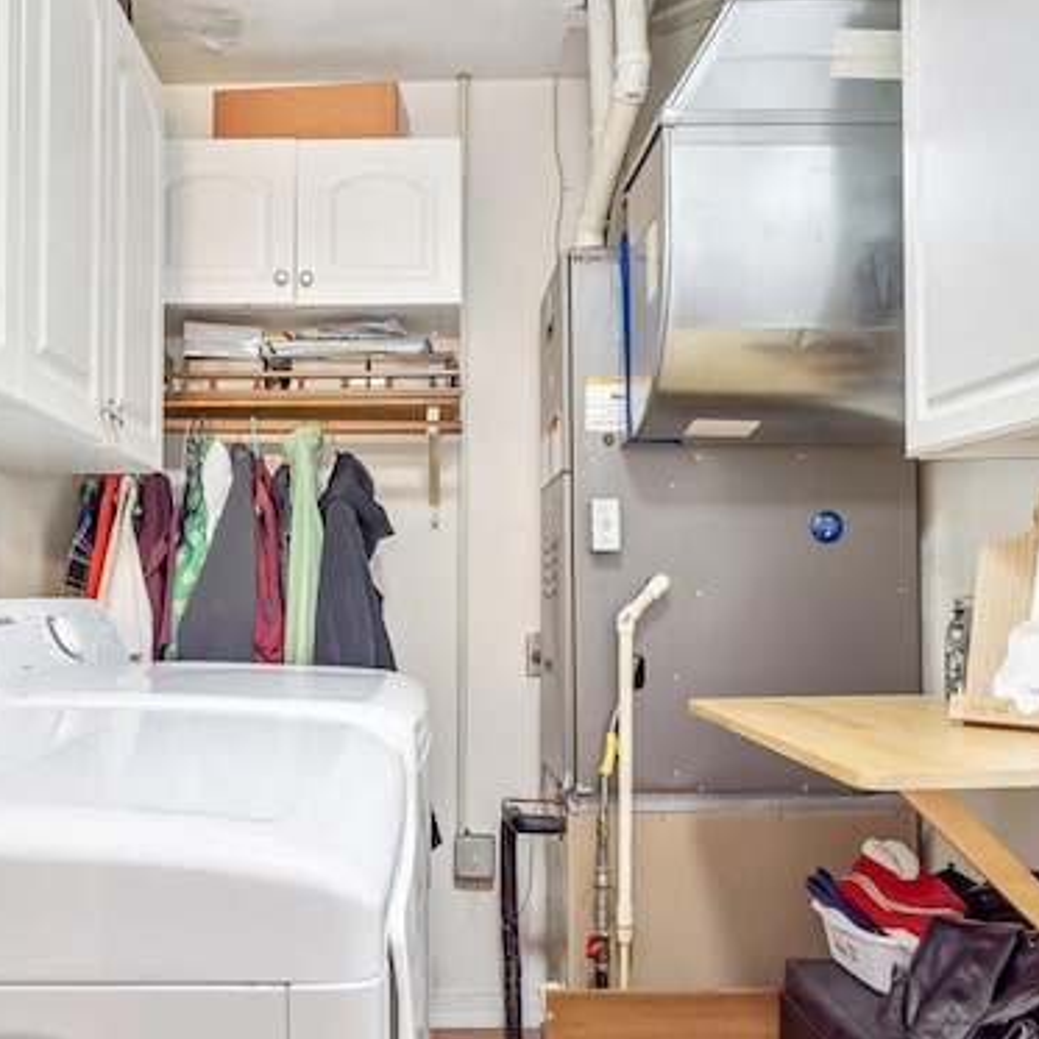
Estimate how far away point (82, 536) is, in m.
2.258
